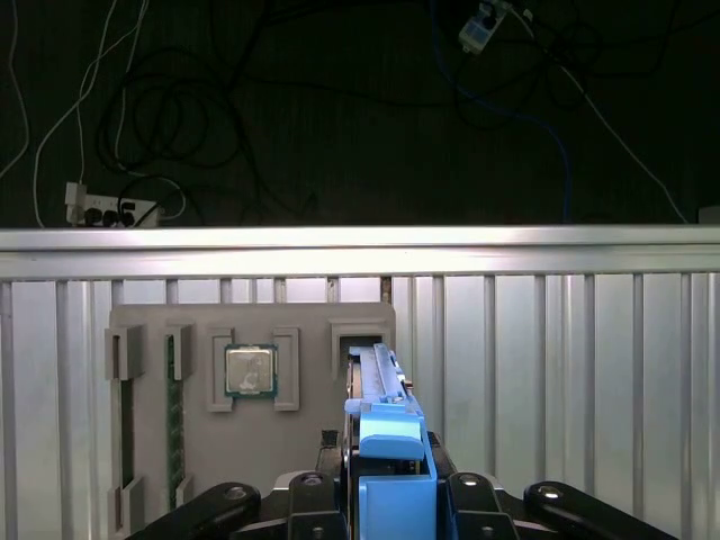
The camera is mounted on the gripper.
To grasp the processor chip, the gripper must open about 4 centimetres.
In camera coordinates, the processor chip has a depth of 31 centimetres.
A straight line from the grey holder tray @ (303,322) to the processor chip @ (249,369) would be 5 centimetres long.
